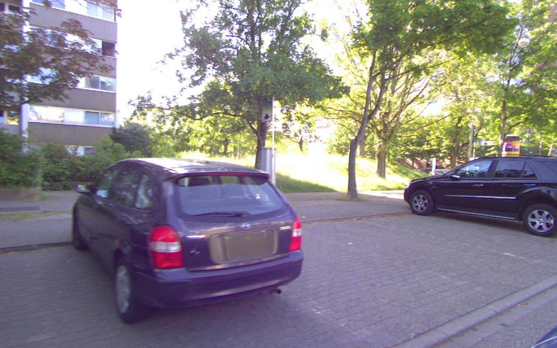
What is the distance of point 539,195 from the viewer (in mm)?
8730

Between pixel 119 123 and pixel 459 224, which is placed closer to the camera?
pixel 459 224

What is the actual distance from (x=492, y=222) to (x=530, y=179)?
1.41 metres

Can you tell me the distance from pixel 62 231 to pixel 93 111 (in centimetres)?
2736

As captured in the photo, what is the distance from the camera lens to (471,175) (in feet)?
32.4

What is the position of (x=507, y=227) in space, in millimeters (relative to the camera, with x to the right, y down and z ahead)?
(5409, 1220, 8985)

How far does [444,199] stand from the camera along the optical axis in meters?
10.4

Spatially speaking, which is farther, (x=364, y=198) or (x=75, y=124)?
(x=75, y=124)

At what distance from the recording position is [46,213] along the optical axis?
7.40m

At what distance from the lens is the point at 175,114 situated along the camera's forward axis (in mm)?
18234

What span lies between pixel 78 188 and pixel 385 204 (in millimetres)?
9142

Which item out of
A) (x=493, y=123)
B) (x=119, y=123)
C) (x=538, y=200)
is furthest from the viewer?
(x=119, y=123)

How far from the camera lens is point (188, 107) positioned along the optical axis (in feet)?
55.3

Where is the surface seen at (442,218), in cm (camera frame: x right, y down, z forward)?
(430, 112, 988)

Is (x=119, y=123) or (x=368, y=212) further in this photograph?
(x=119, y=123)

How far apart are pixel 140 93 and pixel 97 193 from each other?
1323cm

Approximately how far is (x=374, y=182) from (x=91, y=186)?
17.3 meters

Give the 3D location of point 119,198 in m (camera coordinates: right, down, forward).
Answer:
(-1.67, 0.24, 3.67)

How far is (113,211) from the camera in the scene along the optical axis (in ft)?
11.5

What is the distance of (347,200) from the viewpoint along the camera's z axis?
12398mm

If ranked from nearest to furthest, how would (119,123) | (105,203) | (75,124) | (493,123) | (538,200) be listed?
(105,203)
(538,200)
(493,123)
(75,124)
(119,123)

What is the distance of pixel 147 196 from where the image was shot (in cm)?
319

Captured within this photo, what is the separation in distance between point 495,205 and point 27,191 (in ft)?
40.1
